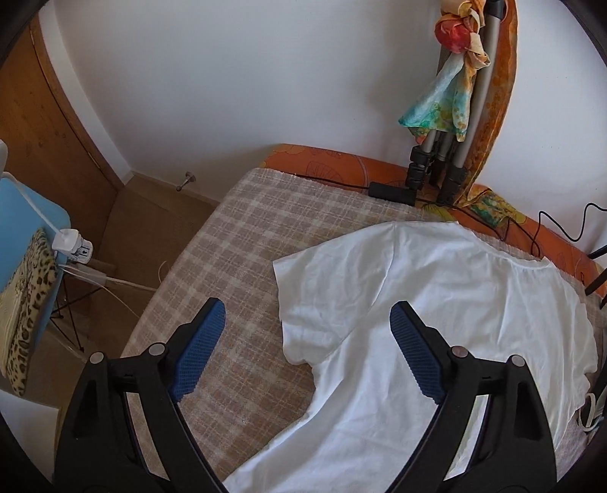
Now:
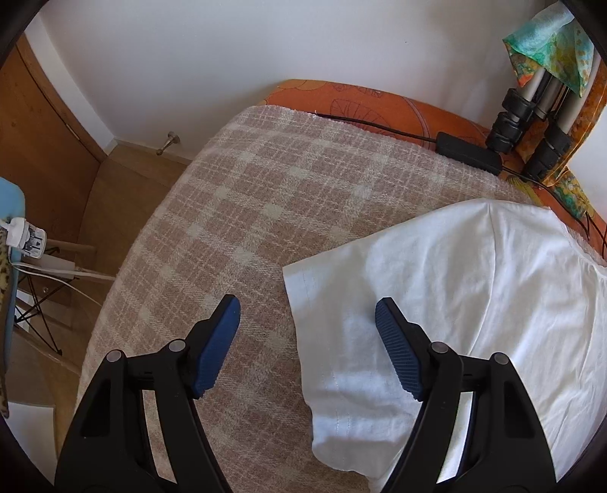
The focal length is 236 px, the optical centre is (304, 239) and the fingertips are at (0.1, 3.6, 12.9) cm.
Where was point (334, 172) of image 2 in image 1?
[303, 212]
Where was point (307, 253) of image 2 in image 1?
[286, 254]
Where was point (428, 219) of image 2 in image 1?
[352, 235]
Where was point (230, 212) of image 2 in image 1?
[245, 234]
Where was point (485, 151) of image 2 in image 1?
[404, 190]
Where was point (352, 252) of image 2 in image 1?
[306, 253]
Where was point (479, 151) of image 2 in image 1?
[399, 191]
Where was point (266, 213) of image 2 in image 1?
[265, 235]
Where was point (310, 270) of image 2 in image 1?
[287, 261]
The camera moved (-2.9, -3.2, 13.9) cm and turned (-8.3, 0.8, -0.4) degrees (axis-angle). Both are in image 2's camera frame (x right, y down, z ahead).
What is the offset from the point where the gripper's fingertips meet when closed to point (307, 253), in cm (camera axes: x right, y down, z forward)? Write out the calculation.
Match in image 1: (286, 254)
Lens distortion: small
Corrected for the turn = (286, 254) rotated by (8.3, -0.8, 0.4) degrees = (283, 220)
Disparity in y = 220 − 253 = -33 px
Pixels from centre = 220 − 239 = -19 px
Depth = (focal length × move down − pixels from centre × move ahead) ÷ disparity = (236 × (-3.2) − (-19) × 13.9) ÷ (-33) = (-755.2 − (-264.1)) ÷ (-33) = -491.1 ÷ (-33) = 14.9 cm
Right of the camera = (x − centre x) × depth ÷ focal length = (307 − 304) × 14.9 ÷ 236 = 0.2 cm
Down from the camera = (y − centre y) × depth ÷ focal length = (253 − 239) × 14.9 ÷ 236 = 0.9 cm
From the fingertips = (right, down, depth) − fingertips = (0.2, 0.9, 14.9) − (0.1, 3.6, 12.9) = (0.1, -2.7, 2.0) cm
Is that point where the fingertips would close? no
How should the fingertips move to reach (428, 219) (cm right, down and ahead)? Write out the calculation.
Match in image 1: (352, 235)
Lens distortion: too large to triangulate
Depth ≈ 13.8 cm
Right of the camera ≈ 8.1 cm
Down from the camera ≈ -1.3 cm
From the fingertips = (right, down, depth) − fingertips = (8.1, -1.3, 13.8) − (0.1, 3.6, 12.9) = (8.0, -4.9, 0.9) cm
Is that point where the fingertips would close? no
